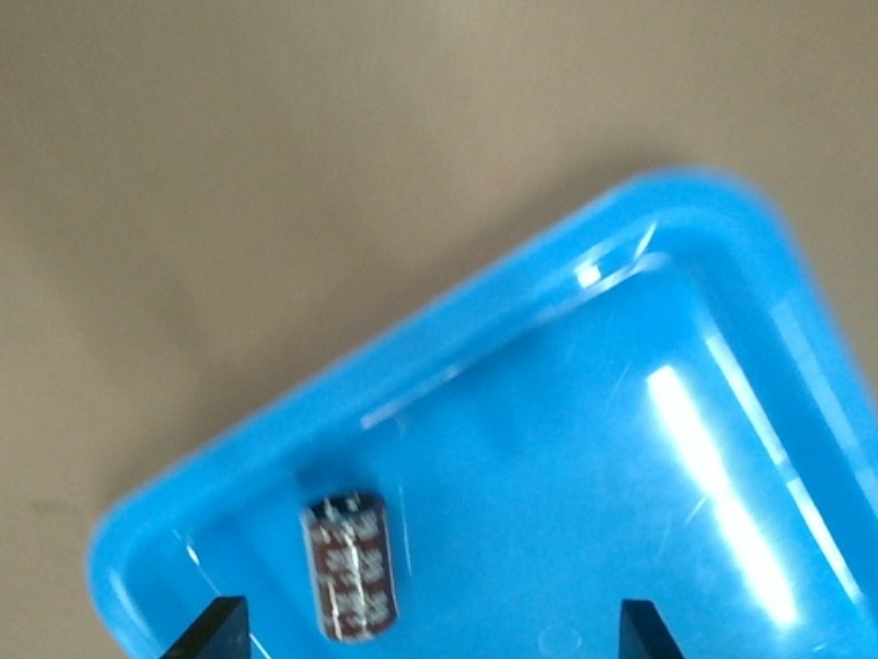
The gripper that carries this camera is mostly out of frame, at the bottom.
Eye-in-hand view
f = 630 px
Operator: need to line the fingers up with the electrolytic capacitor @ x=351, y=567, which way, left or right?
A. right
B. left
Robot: B
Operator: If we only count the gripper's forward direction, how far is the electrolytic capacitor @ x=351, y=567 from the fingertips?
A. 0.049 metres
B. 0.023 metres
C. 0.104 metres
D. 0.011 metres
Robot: A
